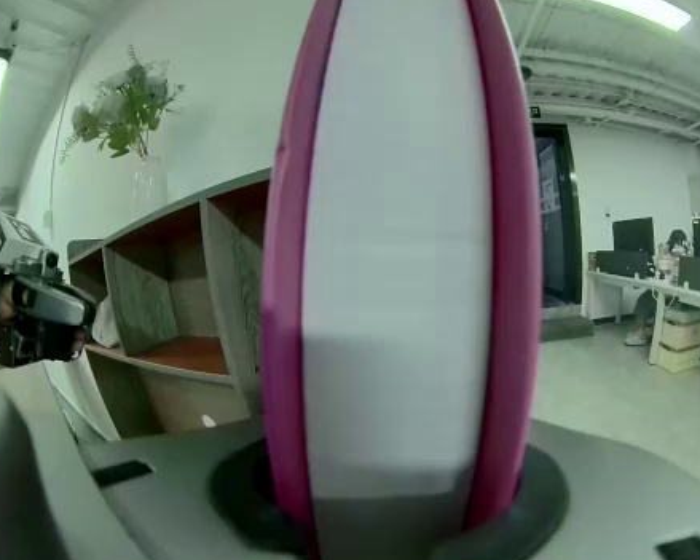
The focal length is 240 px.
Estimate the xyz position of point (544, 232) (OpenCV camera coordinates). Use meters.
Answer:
(2.502, -0.624, 2.479)

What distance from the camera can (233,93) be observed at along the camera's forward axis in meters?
0.359

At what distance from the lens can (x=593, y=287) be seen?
1.891m

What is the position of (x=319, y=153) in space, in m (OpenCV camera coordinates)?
(-0.008, -0.031, 0.056)

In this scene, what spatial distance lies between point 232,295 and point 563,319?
10.430 ft

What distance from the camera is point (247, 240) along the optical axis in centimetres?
30.7

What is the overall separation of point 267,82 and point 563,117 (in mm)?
3413

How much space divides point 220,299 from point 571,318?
325.2cm

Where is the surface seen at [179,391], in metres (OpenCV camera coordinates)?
(-0.438, 0.279, 0.529)

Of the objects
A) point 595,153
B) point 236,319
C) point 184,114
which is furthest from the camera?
point 595,153

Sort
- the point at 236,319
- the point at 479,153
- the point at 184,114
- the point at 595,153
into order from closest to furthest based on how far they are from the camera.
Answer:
the point at 479,153 < the point at 236,319 < the point at 184,114 < the point at 595,153

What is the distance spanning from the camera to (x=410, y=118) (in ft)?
0.173

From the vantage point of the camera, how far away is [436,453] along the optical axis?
5.1 centimetres

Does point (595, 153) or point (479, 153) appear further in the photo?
point (595, 153)

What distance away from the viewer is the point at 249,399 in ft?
0.934

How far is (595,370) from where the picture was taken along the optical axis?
4.457 feet

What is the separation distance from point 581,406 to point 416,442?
6.924 ft

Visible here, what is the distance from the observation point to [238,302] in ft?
0.941

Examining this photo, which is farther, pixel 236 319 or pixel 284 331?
pixel 236 319

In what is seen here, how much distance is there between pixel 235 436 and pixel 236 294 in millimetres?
242

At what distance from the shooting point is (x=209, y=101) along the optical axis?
0.377 metres

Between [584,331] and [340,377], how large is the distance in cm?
315.3

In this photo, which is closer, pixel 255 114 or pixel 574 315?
pixel 255 114
